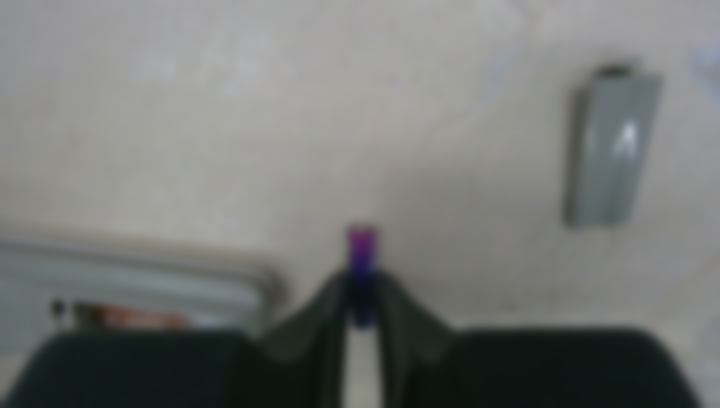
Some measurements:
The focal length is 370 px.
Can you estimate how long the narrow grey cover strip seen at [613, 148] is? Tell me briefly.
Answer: About 2.3 in.
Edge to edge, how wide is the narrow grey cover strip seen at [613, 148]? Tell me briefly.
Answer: I'd estimate 1.0 in.
